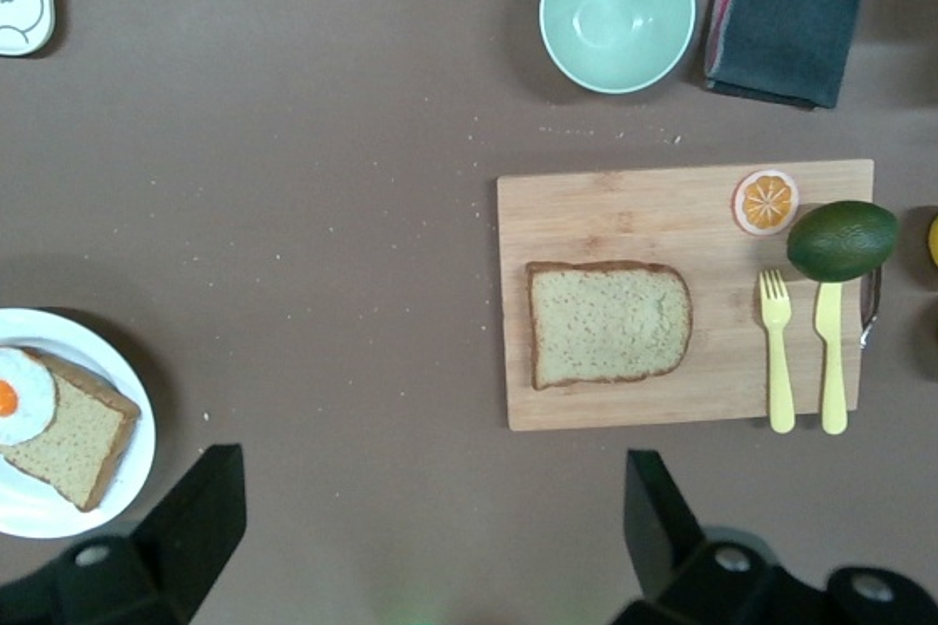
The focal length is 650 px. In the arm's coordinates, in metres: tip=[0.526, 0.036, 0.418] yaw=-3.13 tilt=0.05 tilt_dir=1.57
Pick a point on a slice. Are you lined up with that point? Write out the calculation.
Slice: at (610, 322)
Spot straight below the gripper: (466, 216)
Gap right in the picture ≈ 0.124 m
Gap up in the picture ≈ -0.091 m
Picture right, in the arm's axes = (cos(yaw), sin(yaw)) = (cos(-3.13), sin(-3.13)) = (-1.000, -0.012)
Picture up, in the arm's axes = (-sin(yaw), cos(yaw)) = (0.012, -1.000)
Move = gap right * picture right + gap up * picture up = 0.124 * (-1.000, -0.012) + (-0.091) * (0.012, -1.000) = (-0.125, 0.090) m
Goal = tip + move = (0.526, 0.036) + (-0.125, 0.090) = (0.401, 0.126) m
Distance to move = sqrt((-0.125)^2 + 0.090^2) = 0.154 m
Lined up (within 0.02 m)? 0.154 >= 0.02, so no
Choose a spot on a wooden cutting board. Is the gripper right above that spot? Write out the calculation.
Wooden cutting board: at (655, 216)
Spot straight below the gripper: (466, 216)
Gap right in the picture ≈ 0.165 m
Gap up in the picture ≈ -0.001 m
Picture right, in the arm's axes = (cos(yaw), sin(yaw)) = (cos(-3.13), sin(-3.13)) = (-1.000, -0.012)
Picture up, in the arm's axes = (-sin(yaw), cos(yaw)) = (0.012, -1.000)
Move = gap right * picture right + gap up * picture up = 0.165 * (-1.000, -0.012) + (-0.001) * (0.012, -1.000) = (-0.165, -0.001) m
Goal = tip + move = (0.526, 0.036) + (-0.165, -0.001) = (0.361, 0.035) m
Distance to move = sqrt((-0.165)^2 + (-0.001)^2) = 0.165 m
Lined up (within 0.02 m)? 0.165 >= 0.02, so no
